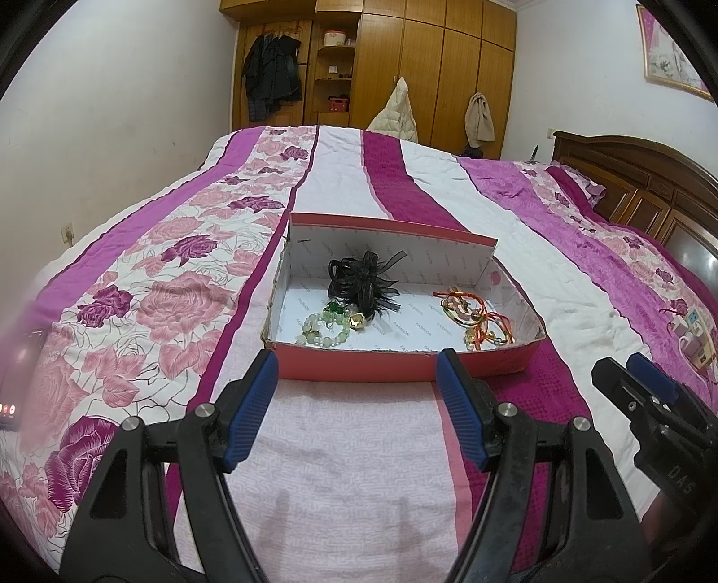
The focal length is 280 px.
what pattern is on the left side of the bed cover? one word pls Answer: floral
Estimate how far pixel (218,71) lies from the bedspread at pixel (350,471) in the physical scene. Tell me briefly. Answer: ~322.3 cm
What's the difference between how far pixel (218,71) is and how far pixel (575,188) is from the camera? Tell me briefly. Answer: Estimated 80.3 cm.
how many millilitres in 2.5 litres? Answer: 2500 ml
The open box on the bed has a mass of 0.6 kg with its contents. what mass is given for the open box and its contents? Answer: The open box and its contents are given as 0.6 kg.
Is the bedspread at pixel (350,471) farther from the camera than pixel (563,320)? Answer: No
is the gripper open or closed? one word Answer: open
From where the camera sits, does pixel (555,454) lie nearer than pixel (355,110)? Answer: Yes
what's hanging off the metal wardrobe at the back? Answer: it's wooden; some jackets
